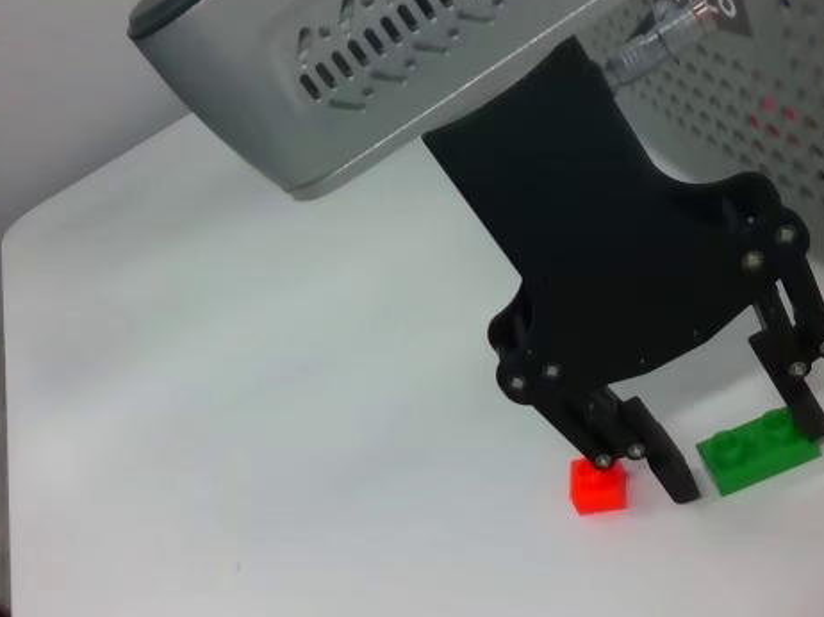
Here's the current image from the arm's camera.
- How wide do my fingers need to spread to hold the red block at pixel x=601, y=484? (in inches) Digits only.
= 0.7
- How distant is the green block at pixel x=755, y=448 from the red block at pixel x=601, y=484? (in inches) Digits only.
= 1.8
